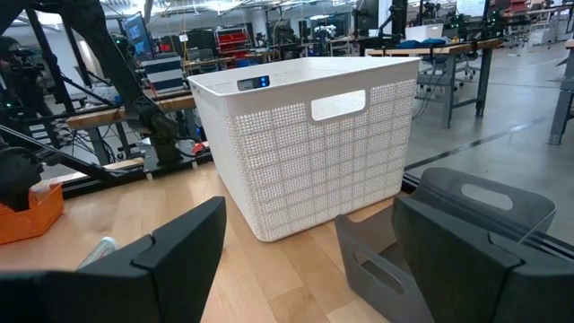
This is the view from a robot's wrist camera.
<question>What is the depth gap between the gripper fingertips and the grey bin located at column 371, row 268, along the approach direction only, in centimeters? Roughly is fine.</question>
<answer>about 13 cm</answer>
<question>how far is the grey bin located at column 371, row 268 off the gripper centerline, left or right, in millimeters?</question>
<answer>right 74 mm</answer>
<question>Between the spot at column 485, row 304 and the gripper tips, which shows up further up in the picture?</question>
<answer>the gripper tips</answer>
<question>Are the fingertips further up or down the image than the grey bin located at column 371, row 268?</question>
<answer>up</answer>
